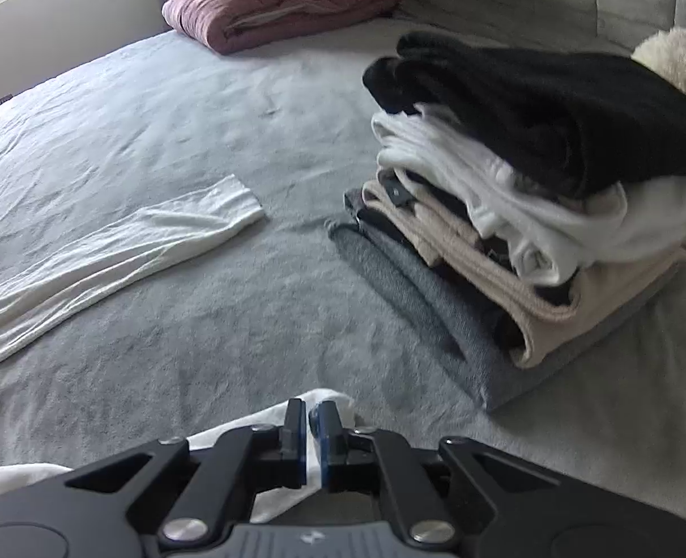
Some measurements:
Question: Roughly how far is the spot at pixel (80, 275) from the spot at pixel (351, 134) in the actual scene?
A: 5.3 inches
B: 11.6 inches
Answer: B

Question: Checking: how far is the spot at pixel (621, 32) from my camera right now?
A: 18.2 inches
B: 8.6 inches
Answer: A

Question: Which of the spot at pixel (351, 134) and the spot at pixel (32, 55) is at the front, depth-wise?
A: the spot at pixel (32, 55)
B: the spot at pixel (351, 134)
Answer: B

Question: Tell me the distance between the camera and the spot at pixel (494, 10).
A: 14.7 inches
B: 25.9 inches
C: 45.6 inches
D: 80.3 inches
Answer: B

Question: I'm trying to tell which is farther from the camera, the spot at pixel (26, 37) or the spot at pixel (394, 328).
A: the spot at pixel (394, 328)
B: the spot at pixel (26, 37)
Answer: B

Question: Give the depth of the spot at pixel (80, 275) relative to the camera.
A: 18.2 inches
B: 11.5 inches
Answer: B

